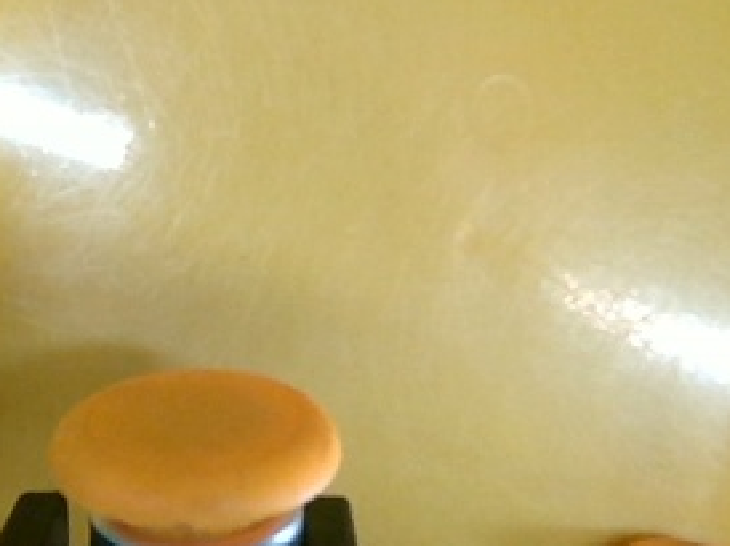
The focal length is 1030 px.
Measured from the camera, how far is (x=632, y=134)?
244 mm

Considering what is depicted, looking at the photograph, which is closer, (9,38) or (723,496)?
(9,38)

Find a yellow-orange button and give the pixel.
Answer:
[195,462]

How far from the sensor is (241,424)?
0.496 feet

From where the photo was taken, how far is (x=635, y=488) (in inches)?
9.94

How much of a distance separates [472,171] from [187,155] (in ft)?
0.211

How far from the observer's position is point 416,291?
0.732ft

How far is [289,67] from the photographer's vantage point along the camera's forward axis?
0.206 m

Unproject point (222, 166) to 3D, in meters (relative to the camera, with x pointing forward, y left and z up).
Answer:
(0.202, 0.028, 0.021)

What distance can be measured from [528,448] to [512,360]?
2.0cm

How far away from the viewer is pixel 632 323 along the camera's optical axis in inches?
9.79

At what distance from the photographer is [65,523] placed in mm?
154

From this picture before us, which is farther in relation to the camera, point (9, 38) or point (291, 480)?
point (9, 38)

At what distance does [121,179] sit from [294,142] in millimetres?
36

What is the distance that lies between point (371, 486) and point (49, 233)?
0.086 metres

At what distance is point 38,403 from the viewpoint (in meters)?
0.190

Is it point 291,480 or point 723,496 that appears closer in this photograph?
point 291,480

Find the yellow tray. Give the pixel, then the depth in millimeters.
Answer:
(464, 22), 223 millimeters

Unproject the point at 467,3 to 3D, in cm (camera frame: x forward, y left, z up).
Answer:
(22.3, -2.2, 5.8)
